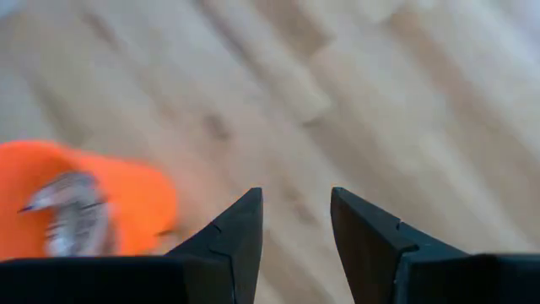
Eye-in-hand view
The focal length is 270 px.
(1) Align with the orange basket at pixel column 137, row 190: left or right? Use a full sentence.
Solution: For alignment with the orange basket at pixel column 137, row 190, the direction of travel is left.
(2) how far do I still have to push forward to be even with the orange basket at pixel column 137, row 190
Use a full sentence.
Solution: Along where the gripper points, the separation between its tips and the orange basket at pixel column 137, row 190 is 10.8 cm.
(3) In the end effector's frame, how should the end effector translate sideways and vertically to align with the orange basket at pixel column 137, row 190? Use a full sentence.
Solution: The in-plane displacement from the gripper axis to the orange basket at pixel column 137, row 190 amounts to 12.7 cm to the left and 5.6 cm down.
